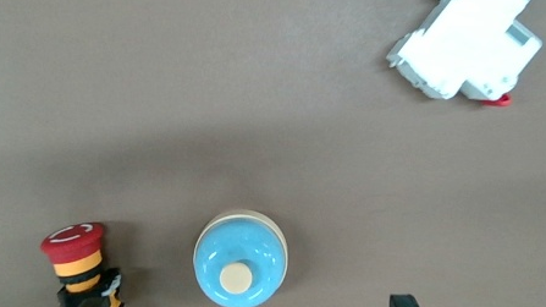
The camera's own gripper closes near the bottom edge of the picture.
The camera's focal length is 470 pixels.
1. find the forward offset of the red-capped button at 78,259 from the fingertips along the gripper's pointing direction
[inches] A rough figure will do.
roughly 5 inches
